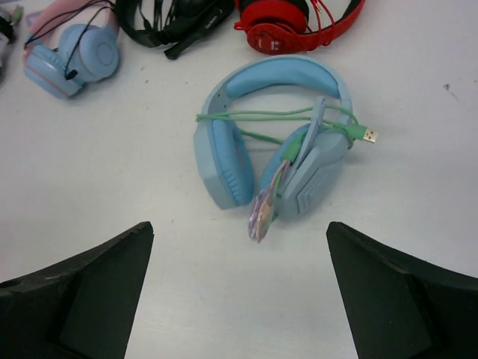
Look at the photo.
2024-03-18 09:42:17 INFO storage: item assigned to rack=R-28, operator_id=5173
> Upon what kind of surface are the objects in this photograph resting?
The objects are resting on a plain, pale, flat surface.
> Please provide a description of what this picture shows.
The picture shows a pair of light blue headphones with a green cable lying between two black gripper fingers, with further blue, black and red headphones towards the top.
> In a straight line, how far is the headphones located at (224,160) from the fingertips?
162 millimeters
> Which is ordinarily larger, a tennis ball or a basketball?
A basketball is ordinarily larger than a tennis ball.
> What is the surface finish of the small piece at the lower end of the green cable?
Shiny and reflective
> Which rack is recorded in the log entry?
R-28
